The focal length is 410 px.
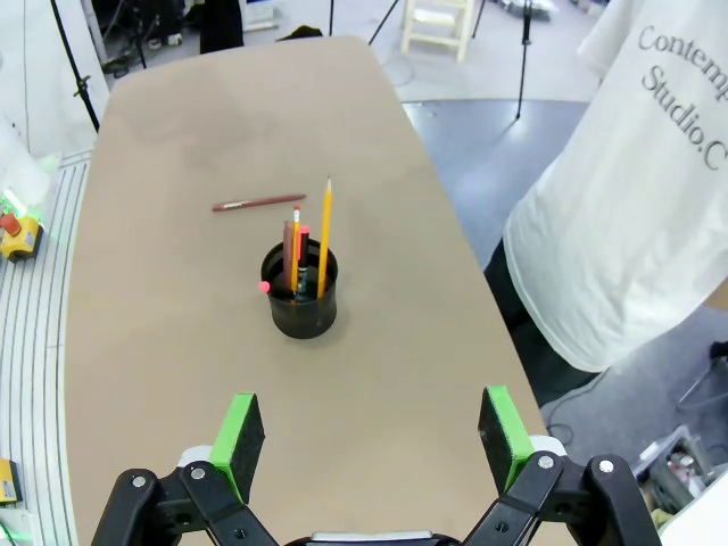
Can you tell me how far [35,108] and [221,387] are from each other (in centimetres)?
148.3

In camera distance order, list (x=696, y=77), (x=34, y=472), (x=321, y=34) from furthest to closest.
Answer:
(x=321, y=34) → (x=34, y=472) → (x=696, y=77)

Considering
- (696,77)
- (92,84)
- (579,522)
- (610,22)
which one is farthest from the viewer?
(92,84)

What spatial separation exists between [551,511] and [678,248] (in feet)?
1.464

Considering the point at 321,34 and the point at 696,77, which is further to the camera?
the point at 321,34

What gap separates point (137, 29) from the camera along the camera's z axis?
2.457m

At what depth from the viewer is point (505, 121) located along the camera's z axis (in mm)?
2237

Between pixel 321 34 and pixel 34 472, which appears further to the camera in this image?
pixel 321 34

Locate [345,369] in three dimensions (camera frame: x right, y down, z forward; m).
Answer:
(-0.024, 0.103, 0.489)

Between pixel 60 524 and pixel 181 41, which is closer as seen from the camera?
pixel 60 524

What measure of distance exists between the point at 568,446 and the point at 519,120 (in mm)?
1851

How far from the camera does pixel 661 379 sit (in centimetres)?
146.6

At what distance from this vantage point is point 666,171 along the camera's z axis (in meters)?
0.366

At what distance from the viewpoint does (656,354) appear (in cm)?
152.6

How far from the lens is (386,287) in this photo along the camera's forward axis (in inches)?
21.55

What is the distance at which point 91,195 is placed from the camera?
594 mm

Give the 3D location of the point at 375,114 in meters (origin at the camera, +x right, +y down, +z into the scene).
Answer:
(0.020, -0.311, 0.723)

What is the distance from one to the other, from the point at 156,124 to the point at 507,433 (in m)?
0.802

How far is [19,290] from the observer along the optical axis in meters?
0.636

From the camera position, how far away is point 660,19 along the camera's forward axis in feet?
1.028

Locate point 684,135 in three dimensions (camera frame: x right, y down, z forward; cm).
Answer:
(34.3, -15.8, 33.0)

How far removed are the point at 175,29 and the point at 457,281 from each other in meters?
2.981

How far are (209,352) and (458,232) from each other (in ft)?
1.262
